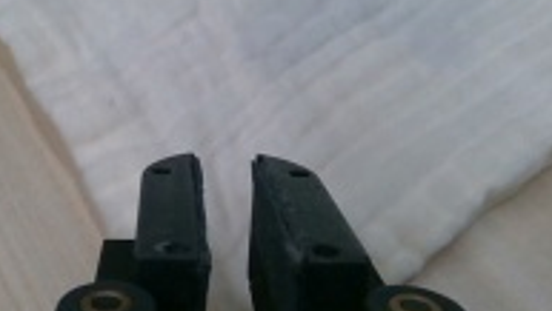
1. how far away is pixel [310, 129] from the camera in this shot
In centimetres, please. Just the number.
14.7
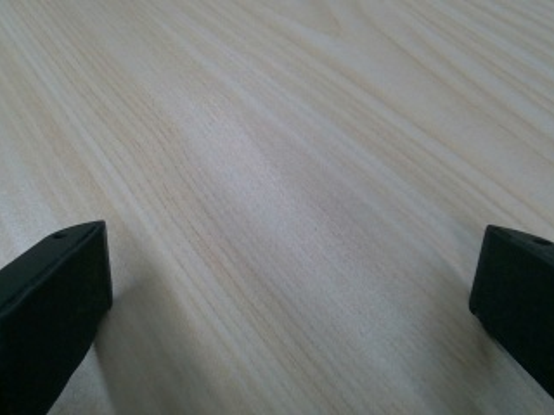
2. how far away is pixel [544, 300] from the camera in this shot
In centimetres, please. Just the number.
7.0
